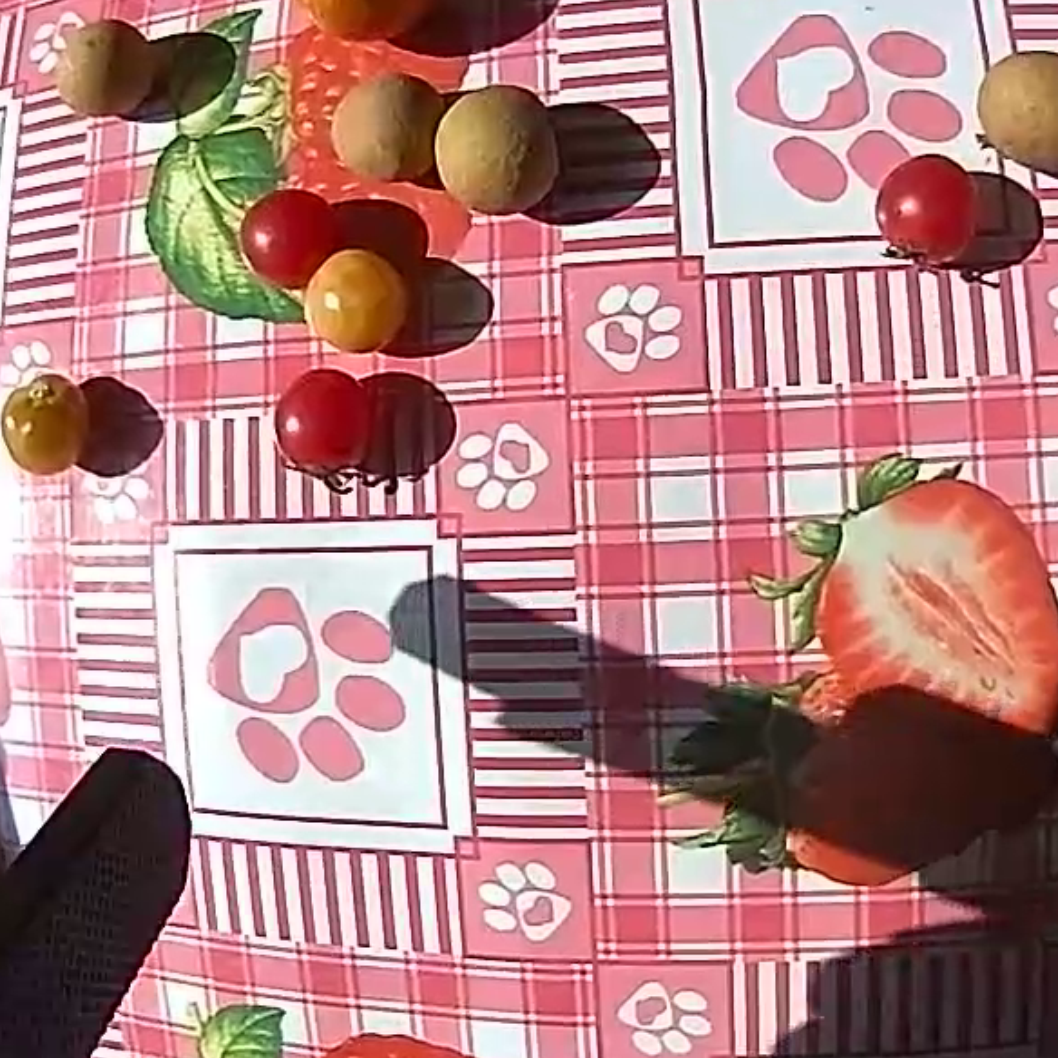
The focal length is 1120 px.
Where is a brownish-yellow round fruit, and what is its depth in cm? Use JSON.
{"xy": [493, 140], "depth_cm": 22.0}
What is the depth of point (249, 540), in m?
0.24
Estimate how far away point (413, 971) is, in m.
0.23
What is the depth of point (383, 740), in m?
0.24
